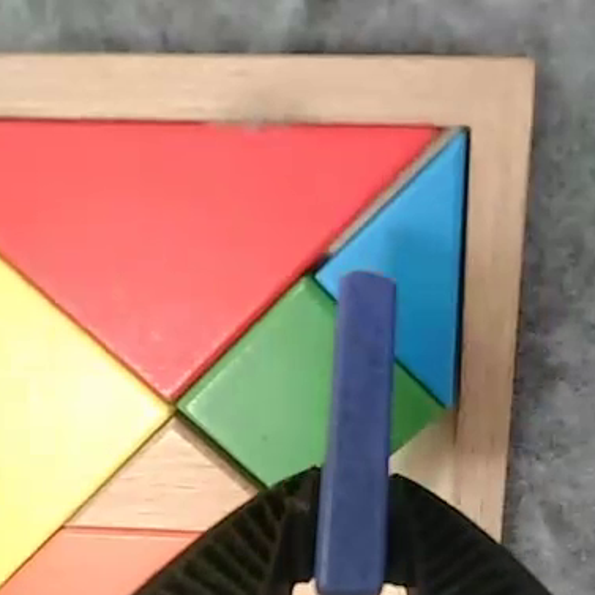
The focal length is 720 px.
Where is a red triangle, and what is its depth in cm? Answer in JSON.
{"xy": [180, 207], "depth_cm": 12.2}
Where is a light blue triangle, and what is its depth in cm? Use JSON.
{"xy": [423, 269], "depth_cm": 12.5}
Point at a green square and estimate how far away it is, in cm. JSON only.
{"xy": [275, 396], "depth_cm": 13.3}
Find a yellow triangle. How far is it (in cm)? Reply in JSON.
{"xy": [7, 411], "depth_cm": 13.7}
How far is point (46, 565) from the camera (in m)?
0.149
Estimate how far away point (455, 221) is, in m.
0.122
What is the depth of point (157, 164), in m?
0.120
